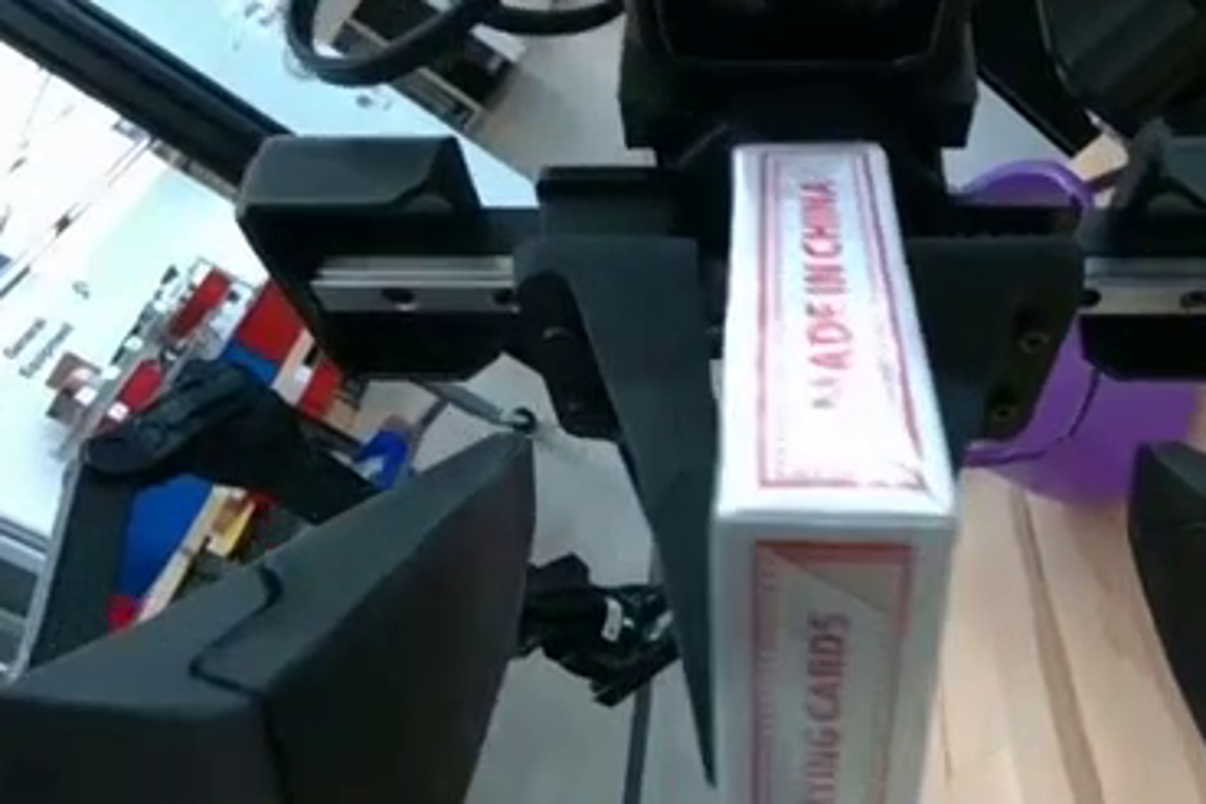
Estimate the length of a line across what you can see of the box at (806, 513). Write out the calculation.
Physical span: about 1.8 cm
Endpoints: (717, 513), (955, 513)
Span in the image = 955 - 717 = 238 px
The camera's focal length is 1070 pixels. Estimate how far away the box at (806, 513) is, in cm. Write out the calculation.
Depth = focal length * physical span / span in the image = 1070 * 1.8 / 238 = 8.1 cm
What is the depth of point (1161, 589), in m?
0.099
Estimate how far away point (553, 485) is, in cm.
369.2
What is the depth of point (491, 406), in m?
4.229
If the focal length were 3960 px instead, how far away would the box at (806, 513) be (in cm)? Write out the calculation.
Depth = focal length * physical span / span in the image = 3960 * 1.8 / 238 = 29.9 cm
